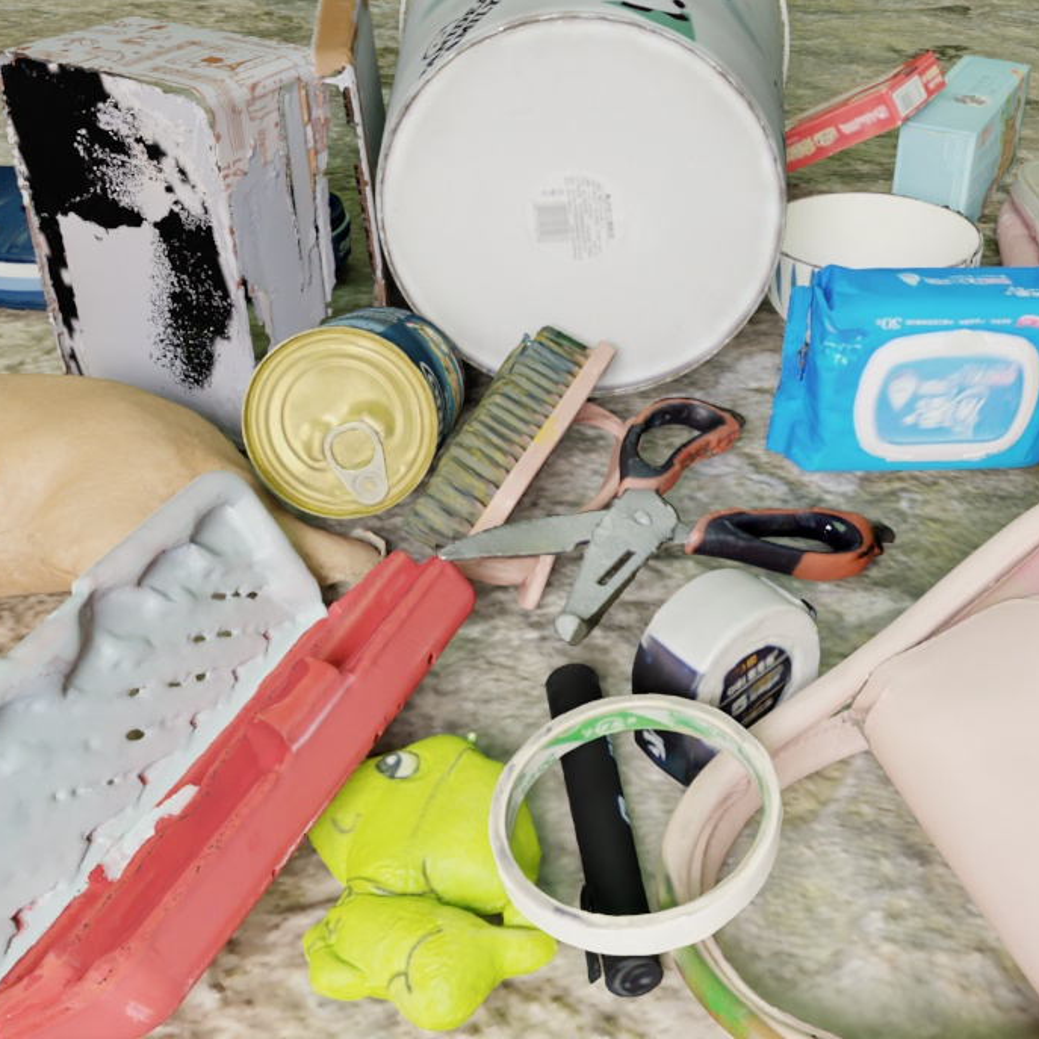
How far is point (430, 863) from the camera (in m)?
0.408
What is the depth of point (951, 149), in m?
0.901
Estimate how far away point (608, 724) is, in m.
0.402
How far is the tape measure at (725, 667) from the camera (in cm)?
47.9
